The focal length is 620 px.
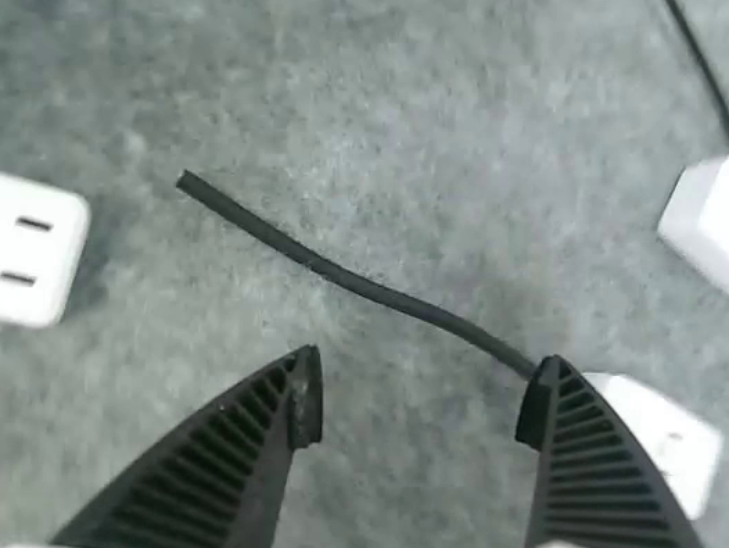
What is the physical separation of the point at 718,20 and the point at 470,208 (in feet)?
0.469

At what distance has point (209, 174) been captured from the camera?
167mm

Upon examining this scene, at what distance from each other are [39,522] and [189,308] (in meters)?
0.060

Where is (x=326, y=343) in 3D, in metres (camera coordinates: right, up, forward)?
(-0.011, -0.019, 0.176)

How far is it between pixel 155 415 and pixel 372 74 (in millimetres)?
114

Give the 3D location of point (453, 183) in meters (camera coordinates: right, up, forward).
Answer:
(0.028, 0.028, 0.194)

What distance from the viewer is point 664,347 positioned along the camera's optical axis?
221 mm

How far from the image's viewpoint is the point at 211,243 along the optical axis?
0.166m

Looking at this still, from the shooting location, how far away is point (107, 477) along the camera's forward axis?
154mm

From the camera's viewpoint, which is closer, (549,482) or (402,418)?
(549,482)

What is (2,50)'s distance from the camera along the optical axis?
151 millimetres

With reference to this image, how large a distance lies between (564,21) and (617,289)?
0.095 m

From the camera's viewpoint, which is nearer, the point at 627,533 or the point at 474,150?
the point at 627,533

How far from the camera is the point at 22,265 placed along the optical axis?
133mm

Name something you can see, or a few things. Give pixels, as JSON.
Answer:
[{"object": "loose black cord", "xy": [354, 285]}]

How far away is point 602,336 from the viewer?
0.692 feet

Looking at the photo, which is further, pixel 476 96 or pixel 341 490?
pixel 476 96

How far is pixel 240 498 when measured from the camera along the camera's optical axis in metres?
0.091
